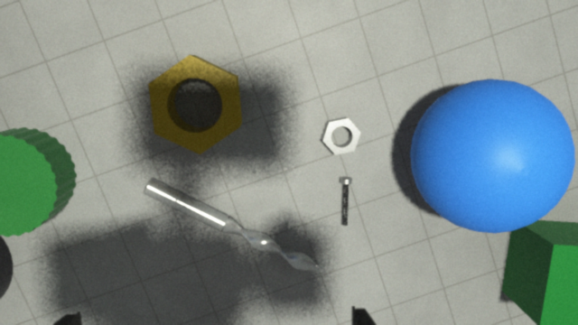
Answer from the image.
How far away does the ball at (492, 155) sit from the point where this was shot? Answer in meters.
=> 0.201 meters
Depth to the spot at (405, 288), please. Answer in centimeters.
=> 27.9 centimeters
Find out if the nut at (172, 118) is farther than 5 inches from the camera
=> yes
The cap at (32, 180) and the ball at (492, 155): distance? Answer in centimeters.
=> 19.3 centimeters
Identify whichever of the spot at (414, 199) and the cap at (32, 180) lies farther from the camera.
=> the spot at (414, 199)
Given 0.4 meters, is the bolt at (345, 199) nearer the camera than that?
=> yes
